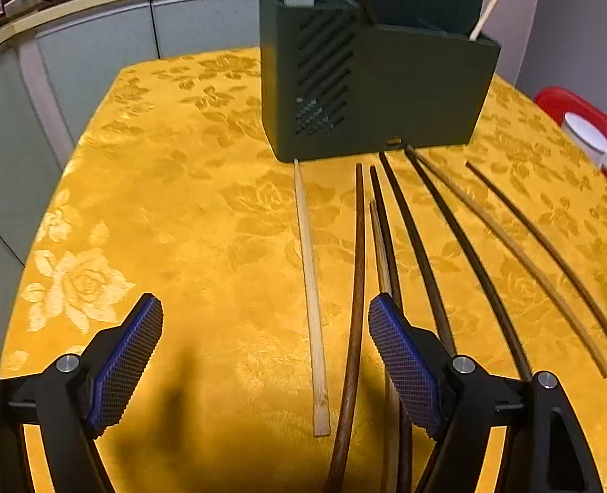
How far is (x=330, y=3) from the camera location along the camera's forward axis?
164 mm

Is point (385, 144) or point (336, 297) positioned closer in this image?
point (336, 297)

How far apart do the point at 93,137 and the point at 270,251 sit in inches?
9.12

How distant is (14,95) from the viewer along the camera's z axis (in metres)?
0.563

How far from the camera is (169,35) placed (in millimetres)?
692

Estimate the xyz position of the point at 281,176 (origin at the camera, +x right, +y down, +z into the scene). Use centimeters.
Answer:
(-1.6, -5.3, 24.4)

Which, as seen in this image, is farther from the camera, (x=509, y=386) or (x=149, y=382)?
(x=149, y=382)

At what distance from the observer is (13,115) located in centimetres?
57.7

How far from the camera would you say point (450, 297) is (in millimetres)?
188

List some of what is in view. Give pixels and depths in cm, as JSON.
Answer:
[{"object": "yellow floral tablecloth", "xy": [169, 203], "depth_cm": 21.9}, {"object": "dark green utensil holder", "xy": [375, 92], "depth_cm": 22.3}, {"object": "dark brown chopstick", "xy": [357, 314], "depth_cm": 17.7}, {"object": "pale bamboo chopstick", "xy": [311, 288], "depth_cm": 18.5}]

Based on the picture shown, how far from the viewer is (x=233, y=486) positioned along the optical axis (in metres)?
0.117

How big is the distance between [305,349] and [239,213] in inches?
4.11

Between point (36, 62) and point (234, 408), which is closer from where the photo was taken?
point (234, 408)

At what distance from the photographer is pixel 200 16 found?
0.678m

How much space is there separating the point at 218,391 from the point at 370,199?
165 millimetres

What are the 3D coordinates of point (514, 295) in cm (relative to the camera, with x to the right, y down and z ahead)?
(14.7, 3.7, 19.0)

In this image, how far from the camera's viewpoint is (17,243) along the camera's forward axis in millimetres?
614

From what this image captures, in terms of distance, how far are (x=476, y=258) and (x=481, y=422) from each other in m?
0.166
